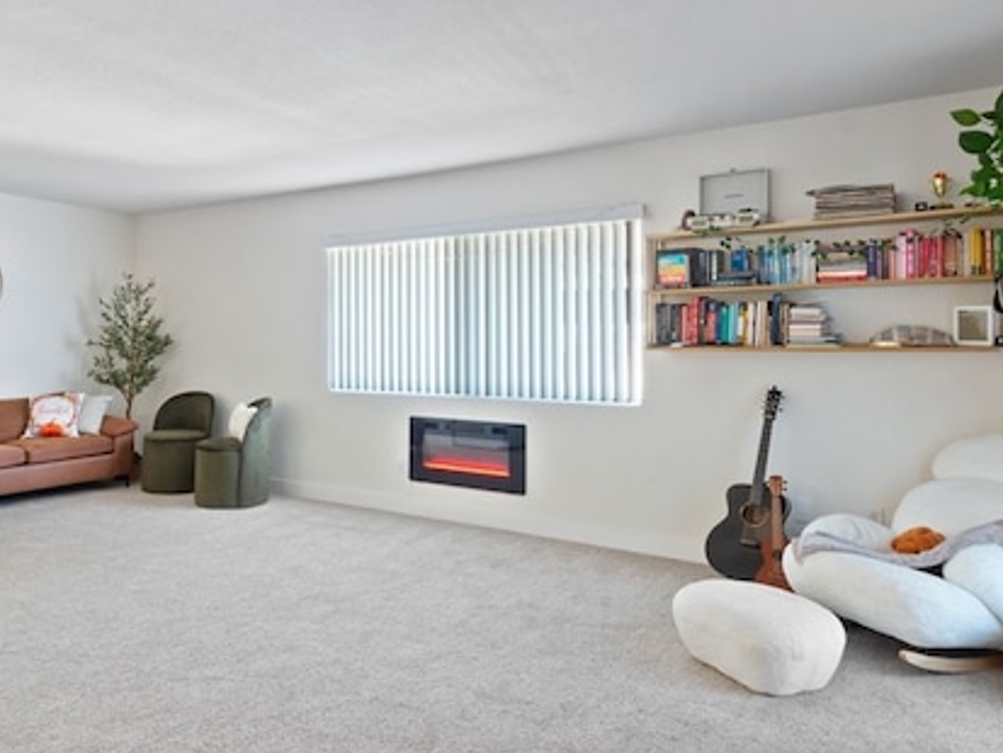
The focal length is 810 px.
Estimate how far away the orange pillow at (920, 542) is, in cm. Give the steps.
Edges: (890, 548), (942, 533)
Physical size ≈ 24.0 cm
Apparent size = √((942 − 890)² + (548 − 533)²) = 54 px
Distance = focal length × physical size ÷ apparent size = 810 × 24.0 ÷ 54 = 360.0 cm
